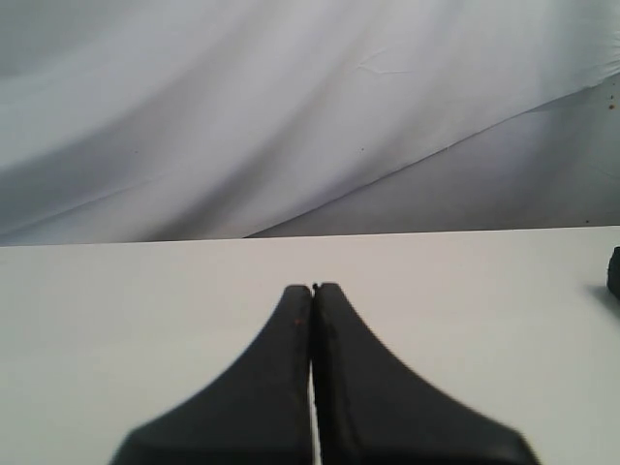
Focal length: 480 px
Work out how far the surface at column 609, row 323 is from the surface at column 23, row 422. Give it in centimetres.
Answer: roughly 55.6 cm
From this vantage point, how far off is the surface at column 342, row 122, in centimetres?
Answer: roughly 90.7 cm
Tell me the distance from the viewpoint to the surface at column 609, row 323. Give it in centimetres.
Answer: roughly 50.0 cm
The surface at column 23, row 422 and the surface at column 105, row 166: which is further from the camera?
Answer: the surface at column 105, row 166
